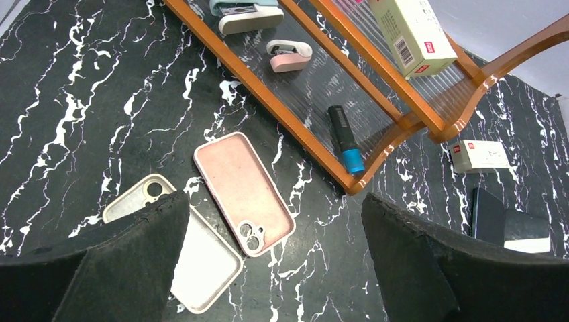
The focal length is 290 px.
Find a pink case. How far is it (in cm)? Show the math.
Location: (243, 191)
Opposite edges: (215, 139), (274, 246)
Size in pixels = √((274 − 215)² + (246 − 139)²) = 122 px
Physical size ≈ 15.3 cm
Depth = focal length × physical size / size in pixels = 290 × 15.3 / 122 = 36.4 cm
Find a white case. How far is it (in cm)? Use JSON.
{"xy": [202, 262], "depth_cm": 32.4}
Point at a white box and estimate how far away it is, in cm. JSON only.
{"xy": [480, 156], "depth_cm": 51.7}
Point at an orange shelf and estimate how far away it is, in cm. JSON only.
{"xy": [302, 128], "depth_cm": 40.3}
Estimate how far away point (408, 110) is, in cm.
53.4
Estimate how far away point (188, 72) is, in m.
0.393
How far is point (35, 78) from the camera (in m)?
0.321
